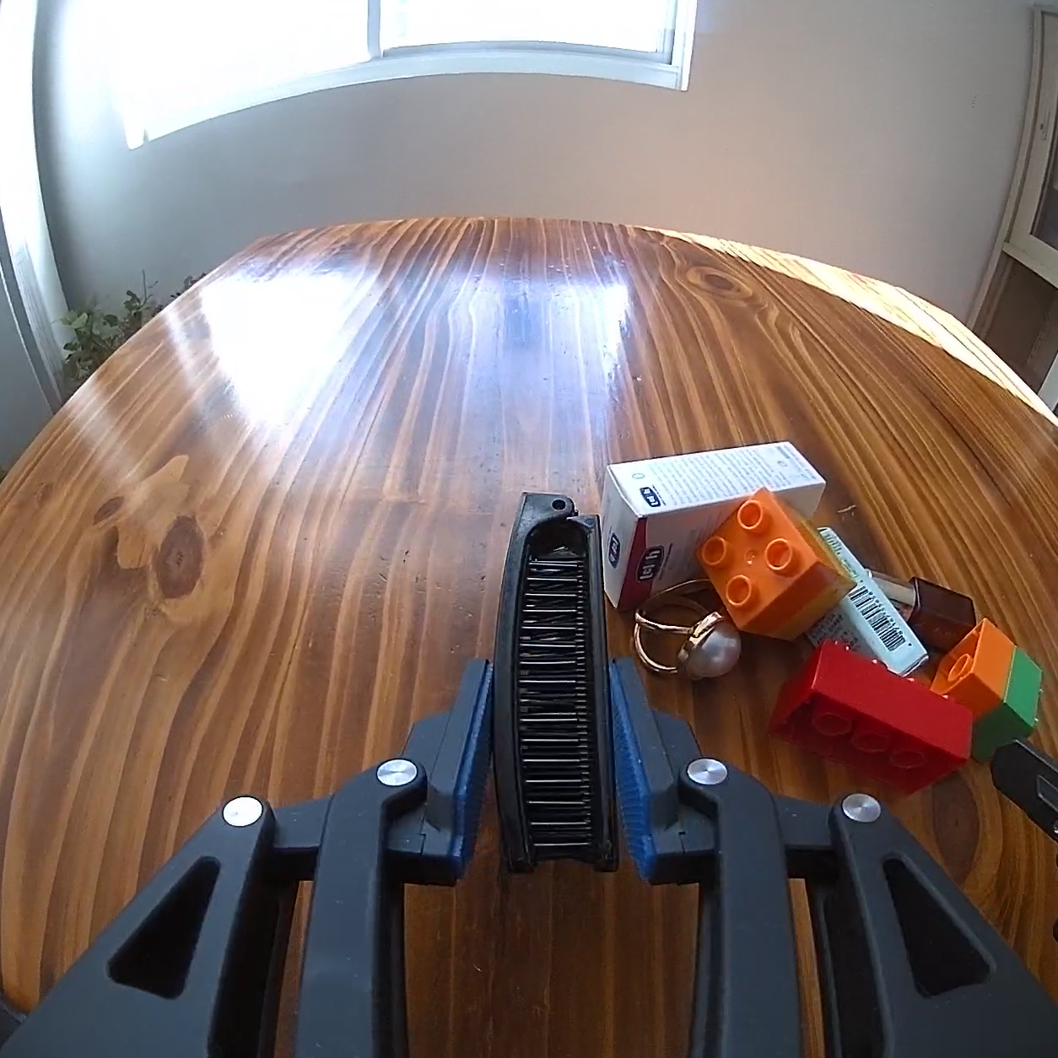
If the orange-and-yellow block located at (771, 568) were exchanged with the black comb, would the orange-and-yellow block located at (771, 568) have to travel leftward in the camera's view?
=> yes
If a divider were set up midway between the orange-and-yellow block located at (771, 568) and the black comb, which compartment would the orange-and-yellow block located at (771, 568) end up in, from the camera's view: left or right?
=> right
